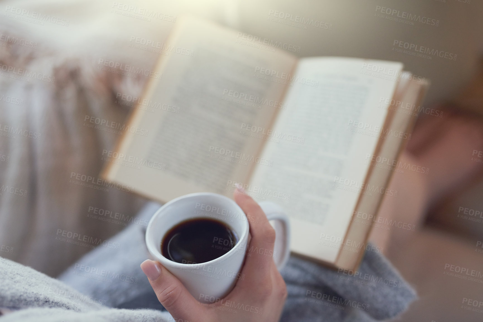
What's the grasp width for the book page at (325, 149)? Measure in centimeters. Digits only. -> 11.2
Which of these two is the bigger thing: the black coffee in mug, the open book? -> open book
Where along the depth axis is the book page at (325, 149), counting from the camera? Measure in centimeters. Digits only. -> 32.1
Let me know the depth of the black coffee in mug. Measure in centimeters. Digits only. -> 25.5
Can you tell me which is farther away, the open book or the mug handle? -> open book
